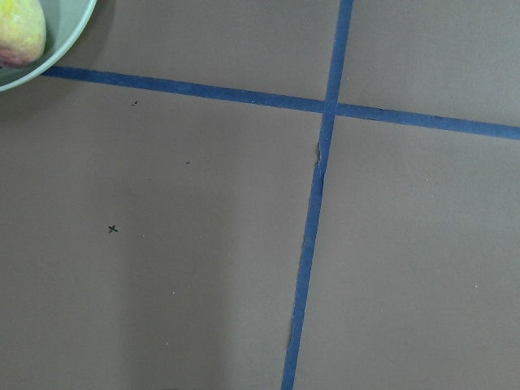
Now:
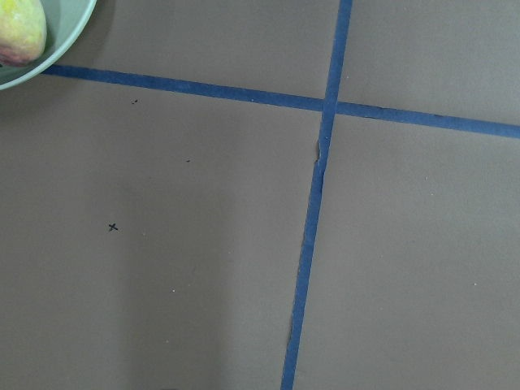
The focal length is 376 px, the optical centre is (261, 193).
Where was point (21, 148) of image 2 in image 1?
[21, 149]
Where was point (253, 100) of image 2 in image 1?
[253, 101]
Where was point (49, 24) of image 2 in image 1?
[48, 26]
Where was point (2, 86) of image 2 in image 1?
[2, 88]
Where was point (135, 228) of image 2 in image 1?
[135, 230]
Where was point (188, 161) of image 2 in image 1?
[188, 162]
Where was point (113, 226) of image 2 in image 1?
[112, 228]
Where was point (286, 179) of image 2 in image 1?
[286, 180]
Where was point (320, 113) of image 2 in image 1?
[320, 114]
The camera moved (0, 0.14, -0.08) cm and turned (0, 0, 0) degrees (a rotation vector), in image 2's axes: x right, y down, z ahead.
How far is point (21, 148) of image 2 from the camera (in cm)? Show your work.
In image 1: (21, 149)
Lens distortion: small
With the camera's turn undone = (21, 149) rotated by (0, 0, 0) degrees = (21, 149)
Shift in y = 149 - 148 = 1 px, too small to triangulate
Depth: about 31.6 cm
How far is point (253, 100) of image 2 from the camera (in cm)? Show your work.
In image 1: (253, 101)
Lens distortion: small
With the camera's turn undone = (253, 101) rotated by (0, 0, 0) degrees = (253, 101)
Shift in y = 101 - 100 = 1 px, too small to triangulate
Depth: about 31.0 cm
